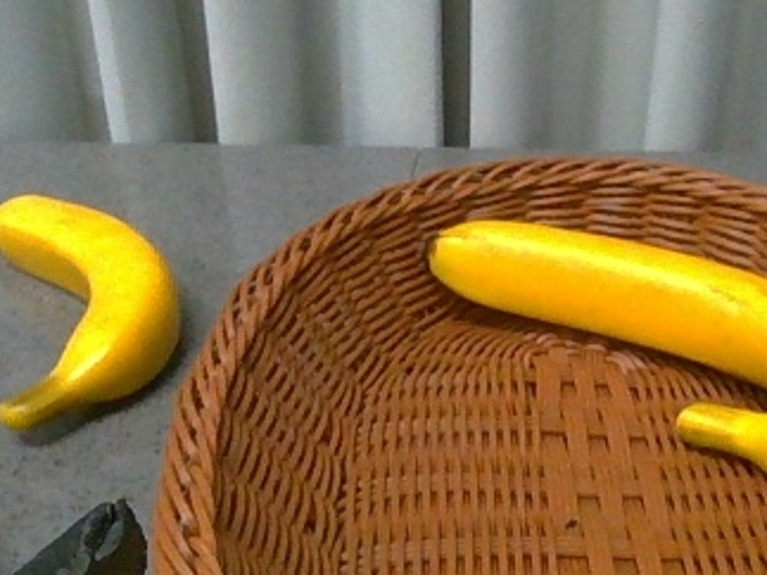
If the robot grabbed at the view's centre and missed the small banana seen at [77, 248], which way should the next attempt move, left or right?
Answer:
left
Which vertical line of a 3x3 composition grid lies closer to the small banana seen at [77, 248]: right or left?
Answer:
left
